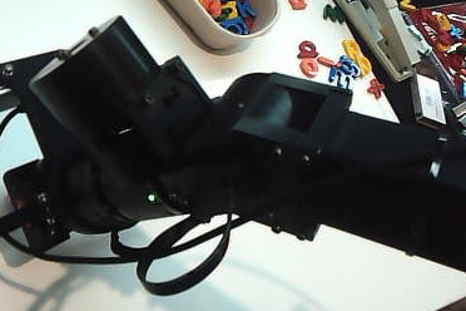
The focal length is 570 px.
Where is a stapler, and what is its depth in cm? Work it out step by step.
Position in the image: (372, 8)
Edges: (357, 34), (399, 14)
Apparent span = √((399 - 357)² + (34 - 14)²) = 47 px
Actual span ≈ 5.8 cm
Distance from the camera = focal length × actual span / apparent span = 570 × 5.8 / 47 = 70.3 cm
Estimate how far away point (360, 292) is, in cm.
57.3
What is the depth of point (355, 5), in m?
0.78
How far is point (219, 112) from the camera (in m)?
0.30
